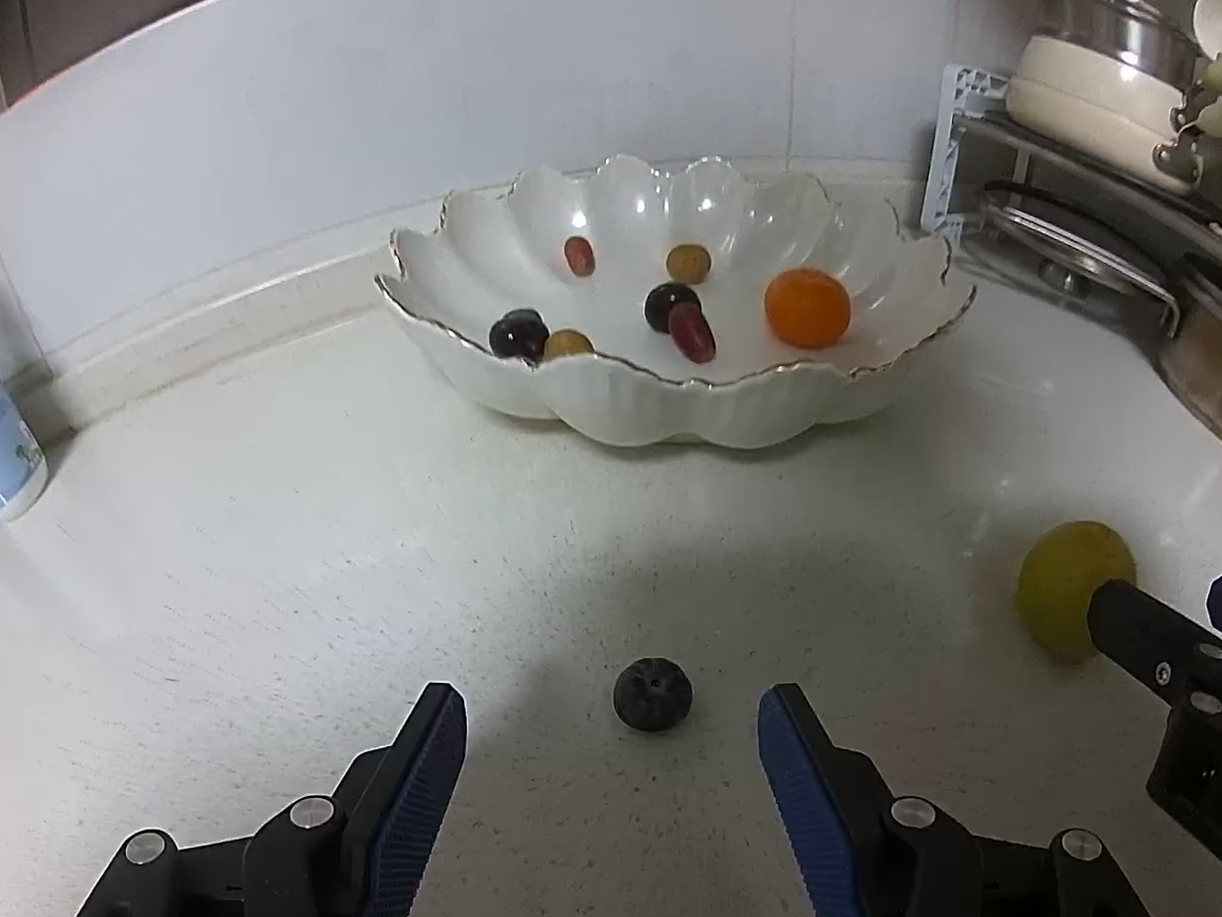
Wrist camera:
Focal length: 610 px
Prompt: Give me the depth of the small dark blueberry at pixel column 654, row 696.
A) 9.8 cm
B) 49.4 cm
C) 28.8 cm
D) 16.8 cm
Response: D

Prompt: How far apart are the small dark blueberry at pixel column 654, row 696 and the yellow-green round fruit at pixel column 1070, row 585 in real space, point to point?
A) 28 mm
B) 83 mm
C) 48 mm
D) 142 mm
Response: D

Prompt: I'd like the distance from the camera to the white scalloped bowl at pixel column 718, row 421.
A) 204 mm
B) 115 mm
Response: A

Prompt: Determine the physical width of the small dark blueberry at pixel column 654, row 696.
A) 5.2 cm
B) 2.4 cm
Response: B

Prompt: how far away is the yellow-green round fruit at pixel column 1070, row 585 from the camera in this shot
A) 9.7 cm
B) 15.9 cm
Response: B

